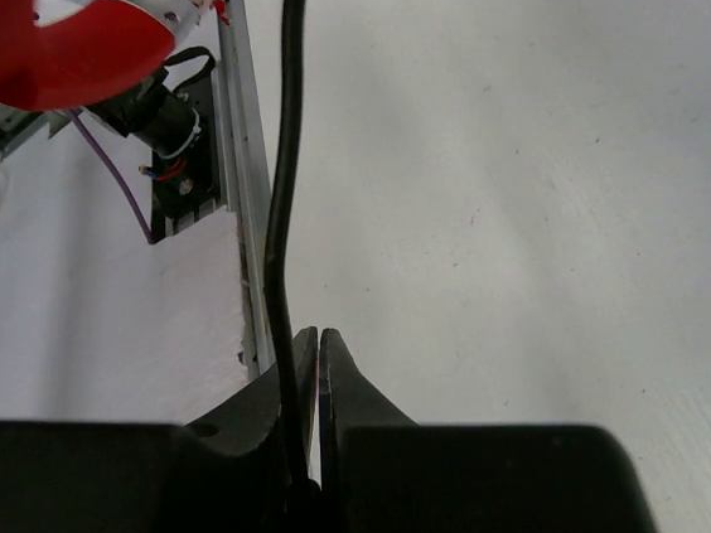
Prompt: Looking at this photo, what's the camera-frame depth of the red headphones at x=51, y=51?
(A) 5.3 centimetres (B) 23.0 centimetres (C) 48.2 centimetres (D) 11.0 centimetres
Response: (D) 11.0 centimetres

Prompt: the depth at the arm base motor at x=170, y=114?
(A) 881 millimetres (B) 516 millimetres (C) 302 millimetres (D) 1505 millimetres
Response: (B) 516 millimetres

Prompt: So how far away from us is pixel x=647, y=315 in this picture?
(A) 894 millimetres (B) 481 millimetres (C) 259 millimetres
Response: (C) 259 millimetres

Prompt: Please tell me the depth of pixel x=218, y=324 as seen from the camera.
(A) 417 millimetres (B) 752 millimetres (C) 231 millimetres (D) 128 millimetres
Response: (A) 417 millimetres

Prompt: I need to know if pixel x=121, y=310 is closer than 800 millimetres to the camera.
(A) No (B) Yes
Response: (B) Yes

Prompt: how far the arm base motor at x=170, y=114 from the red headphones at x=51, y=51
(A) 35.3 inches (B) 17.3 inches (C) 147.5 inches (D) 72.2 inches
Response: (B) 17.3 inches

